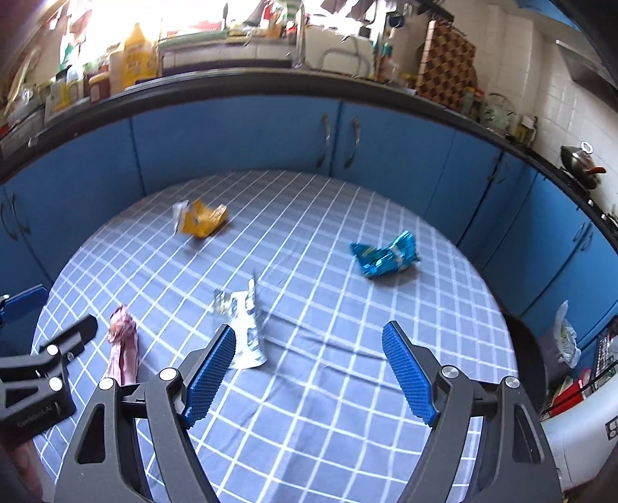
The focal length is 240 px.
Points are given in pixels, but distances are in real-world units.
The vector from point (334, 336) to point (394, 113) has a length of forty-seven centimetres.
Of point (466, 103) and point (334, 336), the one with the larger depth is point (466, 103).
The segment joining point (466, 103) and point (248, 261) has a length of one hundred fifty-one centimetres.
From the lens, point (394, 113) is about forty-one centimetres away.
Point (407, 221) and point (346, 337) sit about twenty-two centimetres from each other.
